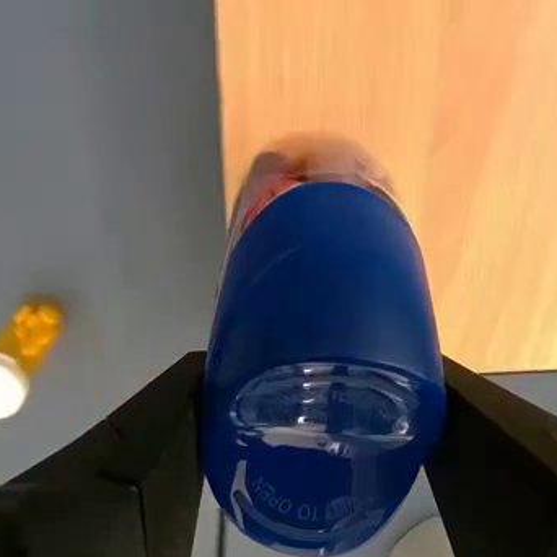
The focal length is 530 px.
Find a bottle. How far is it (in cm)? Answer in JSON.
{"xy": [326, 401], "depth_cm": 7.7}
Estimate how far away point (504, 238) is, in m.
0.203
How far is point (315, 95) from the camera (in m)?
0.180
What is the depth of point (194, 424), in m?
0.082
